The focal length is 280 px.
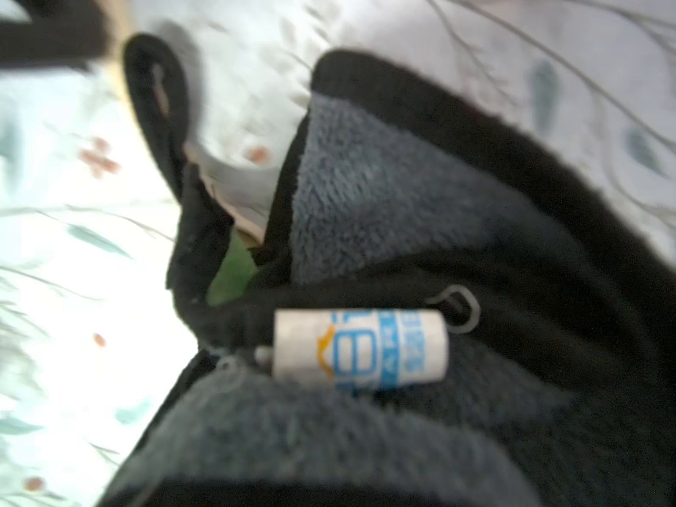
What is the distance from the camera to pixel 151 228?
106 millimetres

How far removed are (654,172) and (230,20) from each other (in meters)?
0.157

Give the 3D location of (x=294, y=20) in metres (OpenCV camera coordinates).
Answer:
(-0.014, -0.071, 0.091)

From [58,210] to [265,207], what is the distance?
79mm

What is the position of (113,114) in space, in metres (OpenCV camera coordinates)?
(-0.079, -0.045, 0.096)

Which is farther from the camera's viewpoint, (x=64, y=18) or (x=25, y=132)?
(x=25, y=132)

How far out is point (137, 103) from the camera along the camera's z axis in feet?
0.296

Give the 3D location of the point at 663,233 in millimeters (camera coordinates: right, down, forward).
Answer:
(124, -7, 112)

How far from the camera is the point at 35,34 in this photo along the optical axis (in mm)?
70

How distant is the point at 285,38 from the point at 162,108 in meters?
0.047

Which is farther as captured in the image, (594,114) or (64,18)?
(594,114)

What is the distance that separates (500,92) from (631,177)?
0.191ft

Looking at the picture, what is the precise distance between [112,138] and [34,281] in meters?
0.066

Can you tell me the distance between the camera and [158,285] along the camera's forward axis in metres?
0.112

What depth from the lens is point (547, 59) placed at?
0.096 m

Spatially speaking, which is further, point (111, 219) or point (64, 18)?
point (111, 219)

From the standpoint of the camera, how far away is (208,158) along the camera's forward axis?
3.93 inches

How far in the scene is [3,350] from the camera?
0.118 m

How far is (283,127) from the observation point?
0.098 m

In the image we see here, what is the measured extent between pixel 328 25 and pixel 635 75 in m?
0.105

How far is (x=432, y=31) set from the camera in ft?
0.306
